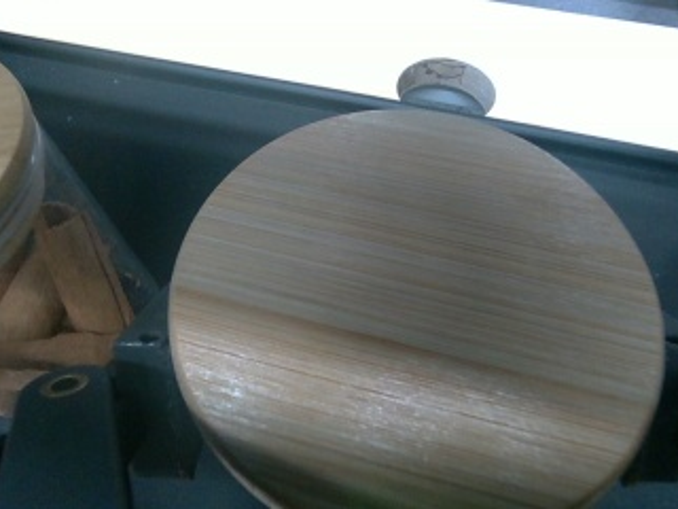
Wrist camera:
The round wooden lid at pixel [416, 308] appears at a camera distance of 0.058 m.
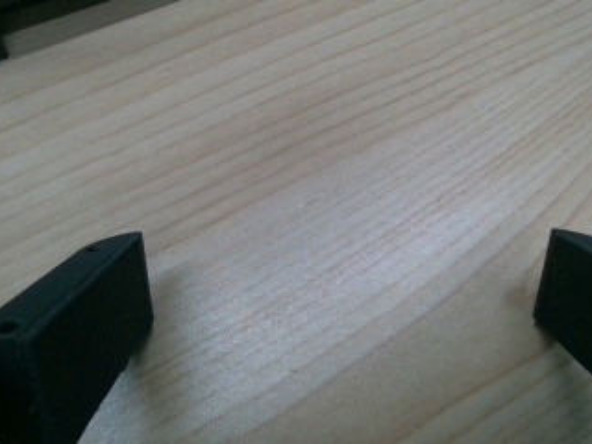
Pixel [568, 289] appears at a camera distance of 0.069 m.
